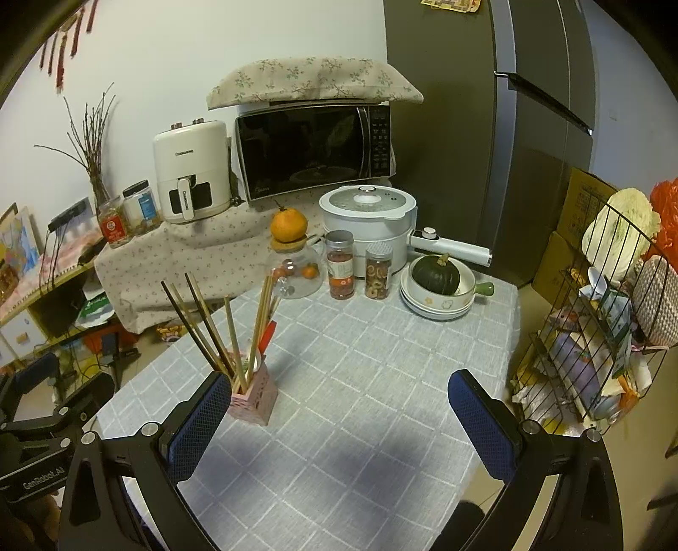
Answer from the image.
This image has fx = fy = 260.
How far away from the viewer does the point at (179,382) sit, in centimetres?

42.4 cm.

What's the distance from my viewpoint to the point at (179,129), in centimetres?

49.9 cm.

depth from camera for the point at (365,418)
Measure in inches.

14.9 in.

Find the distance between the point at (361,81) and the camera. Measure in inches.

20.8 in.

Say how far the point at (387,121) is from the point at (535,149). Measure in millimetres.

468 mm.

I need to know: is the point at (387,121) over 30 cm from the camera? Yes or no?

Yes.

